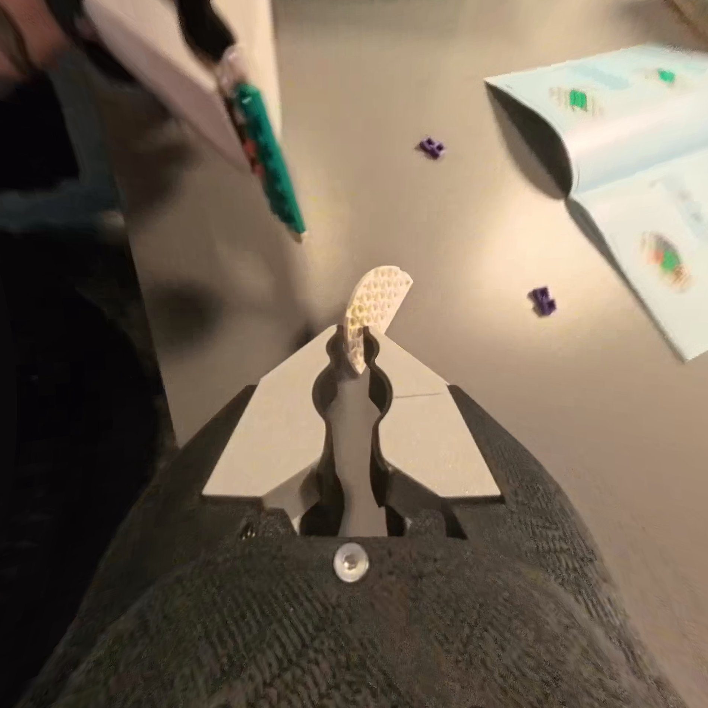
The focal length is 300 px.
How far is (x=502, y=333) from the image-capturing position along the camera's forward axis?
0.571 feet

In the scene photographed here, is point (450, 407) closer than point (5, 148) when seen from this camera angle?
Yes

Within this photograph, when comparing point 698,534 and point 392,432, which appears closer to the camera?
point 392,432

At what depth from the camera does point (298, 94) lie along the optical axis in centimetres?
21.2

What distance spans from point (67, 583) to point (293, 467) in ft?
0.788

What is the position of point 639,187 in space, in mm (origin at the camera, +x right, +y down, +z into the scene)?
(202, -117, 212)

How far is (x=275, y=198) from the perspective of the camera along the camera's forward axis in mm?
121

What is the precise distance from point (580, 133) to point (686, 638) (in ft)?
0.925

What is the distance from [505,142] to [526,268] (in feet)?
0.337

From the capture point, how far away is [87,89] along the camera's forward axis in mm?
196

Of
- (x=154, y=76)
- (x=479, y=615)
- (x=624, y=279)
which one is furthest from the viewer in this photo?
(x=624, y=279)

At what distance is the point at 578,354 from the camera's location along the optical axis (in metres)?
0.174

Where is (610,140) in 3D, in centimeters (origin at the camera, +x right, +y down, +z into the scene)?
(17.2, -14.2, 20.1)

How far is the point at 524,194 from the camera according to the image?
20.5cm

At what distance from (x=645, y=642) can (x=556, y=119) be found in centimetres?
29.4

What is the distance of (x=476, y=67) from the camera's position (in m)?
0.236

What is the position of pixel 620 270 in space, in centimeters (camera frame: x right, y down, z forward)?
(17.2, -5.3, 19.3)

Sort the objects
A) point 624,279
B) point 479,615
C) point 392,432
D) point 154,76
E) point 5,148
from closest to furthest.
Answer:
point 479,615, point 392,432, point 154,76, point 624,279, point 5,148

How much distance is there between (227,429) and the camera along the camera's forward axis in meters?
0.080

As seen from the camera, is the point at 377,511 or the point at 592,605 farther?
the point at 377,511

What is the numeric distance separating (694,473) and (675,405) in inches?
1.41

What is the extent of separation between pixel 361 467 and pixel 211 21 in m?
0.189

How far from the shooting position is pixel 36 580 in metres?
0.177
